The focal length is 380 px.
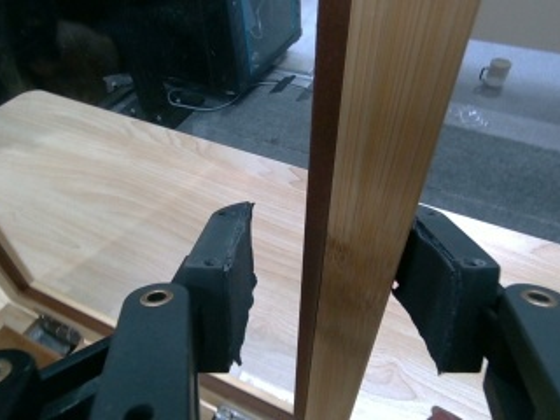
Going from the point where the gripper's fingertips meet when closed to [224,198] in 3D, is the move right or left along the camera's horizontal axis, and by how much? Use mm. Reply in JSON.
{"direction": "left", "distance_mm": 71}

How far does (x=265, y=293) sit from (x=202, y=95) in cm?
139.1

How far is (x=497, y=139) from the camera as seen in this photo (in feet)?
4.701

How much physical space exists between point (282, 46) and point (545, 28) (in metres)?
1.142

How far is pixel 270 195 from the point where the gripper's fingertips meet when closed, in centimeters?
29.6

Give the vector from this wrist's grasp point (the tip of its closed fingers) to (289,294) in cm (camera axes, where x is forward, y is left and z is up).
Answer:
(21.6, 0.4, -6.7)

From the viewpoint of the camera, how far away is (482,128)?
1.479 m

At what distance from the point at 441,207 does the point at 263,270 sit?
1041mm

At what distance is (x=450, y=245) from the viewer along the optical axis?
78mm

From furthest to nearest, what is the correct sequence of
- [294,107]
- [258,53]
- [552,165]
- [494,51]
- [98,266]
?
1. [494,51]
2. [258,53]
3. [294,107]
4. [552,165]
5. [98,266]

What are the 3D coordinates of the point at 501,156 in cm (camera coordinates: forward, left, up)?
(137.0, -81.8, 19.7)

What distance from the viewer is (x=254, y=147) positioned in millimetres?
1469

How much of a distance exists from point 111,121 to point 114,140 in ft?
0.153

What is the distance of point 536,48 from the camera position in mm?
1219

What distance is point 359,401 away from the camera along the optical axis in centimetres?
26.7

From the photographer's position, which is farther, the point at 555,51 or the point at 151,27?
the point at 151,27

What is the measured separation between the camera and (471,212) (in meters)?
1.208

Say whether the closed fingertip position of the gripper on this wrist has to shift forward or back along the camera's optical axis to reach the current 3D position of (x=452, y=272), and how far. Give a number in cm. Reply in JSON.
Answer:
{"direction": "back", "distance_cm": 3.9}

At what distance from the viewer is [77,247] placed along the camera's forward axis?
377mm

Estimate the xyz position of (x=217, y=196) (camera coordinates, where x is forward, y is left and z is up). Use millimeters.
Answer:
(410, 66, 14)

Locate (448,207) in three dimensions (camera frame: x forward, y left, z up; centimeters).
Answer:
(122.8, -55.5, 0.8)

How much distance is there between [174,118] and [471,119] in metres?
1.225

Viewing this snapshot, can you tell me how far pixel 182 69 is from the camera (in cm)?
147.1

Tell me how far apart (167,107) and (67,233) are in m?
1.320

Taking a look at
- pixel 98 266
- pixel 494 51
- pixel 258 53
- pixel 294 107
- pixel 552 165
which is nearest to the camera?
pixel 98 266

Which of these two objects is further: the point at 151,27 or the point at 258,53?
the point at 258,53

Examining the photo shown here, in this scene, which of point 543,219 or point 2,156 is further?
point 543,219
